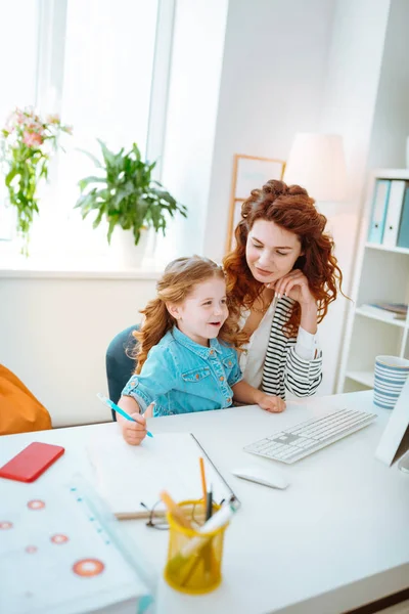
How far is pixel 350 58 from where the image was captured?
2.96m

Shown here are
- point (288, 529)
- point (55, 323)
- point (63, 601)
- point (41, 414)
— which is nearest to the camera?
point (63, 601)

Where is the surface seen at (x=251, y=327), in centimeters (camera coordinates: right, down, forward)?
(14, 6, 183)

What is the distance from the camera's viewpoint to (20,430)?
59.2 inches

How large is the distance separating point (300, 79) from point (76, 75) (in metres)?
1.13

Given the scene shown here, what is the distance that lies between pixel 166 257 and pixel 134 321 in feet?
1.66

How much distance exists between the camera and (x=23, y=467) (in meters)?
1.04

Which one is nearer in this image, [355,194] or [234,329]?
[234,329]

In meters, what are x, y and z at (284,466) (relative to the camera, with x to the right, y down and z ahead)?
(0.16, 0.32, 1.18)

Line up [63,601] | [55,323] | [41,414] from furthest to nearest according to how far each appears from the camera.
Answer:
[55,323] → [41,414] → [63,601]

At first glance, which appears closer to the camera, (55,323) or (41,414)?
(41,414)

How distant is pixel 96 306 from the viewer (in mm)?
2824

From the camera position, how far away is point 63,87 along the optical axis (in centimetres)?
294

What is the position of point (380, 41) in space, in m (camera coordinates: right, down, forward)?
(0.82, -1.24, 2.78)

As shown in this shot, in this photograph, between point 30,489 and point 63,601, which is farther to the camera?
point 30,489

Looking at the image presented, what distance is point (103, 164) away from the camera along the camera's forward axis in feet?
10.3

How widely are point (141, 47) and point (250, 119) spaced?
28.0 inches

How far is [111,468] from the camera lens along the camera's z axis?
3.52ft

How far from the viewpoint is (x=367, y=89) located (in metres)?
2.86

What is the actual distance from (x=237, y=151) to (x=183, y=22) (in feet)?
2.47

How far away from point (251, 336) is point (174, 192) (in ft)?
5.12

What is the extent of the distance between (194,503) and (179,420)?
18.7 inches

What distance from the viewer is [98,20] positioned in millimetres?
2965
